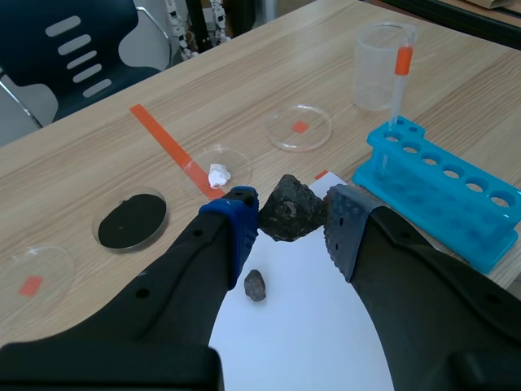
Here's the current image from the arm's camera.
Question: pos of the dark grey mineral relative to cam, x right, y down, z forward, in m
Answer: 0.012, 0.008, 0.140

